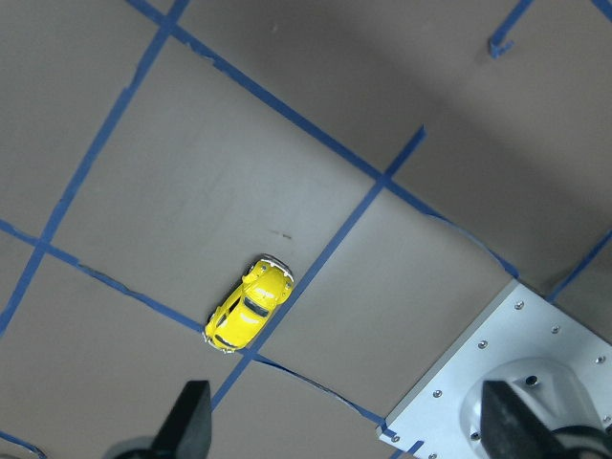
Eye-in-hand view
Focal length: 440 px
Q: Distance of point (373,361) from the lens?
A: 51.4 cm
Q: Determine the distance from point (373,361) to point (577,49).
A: 38.0 cm
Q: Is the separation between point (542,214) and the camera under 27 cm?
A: no
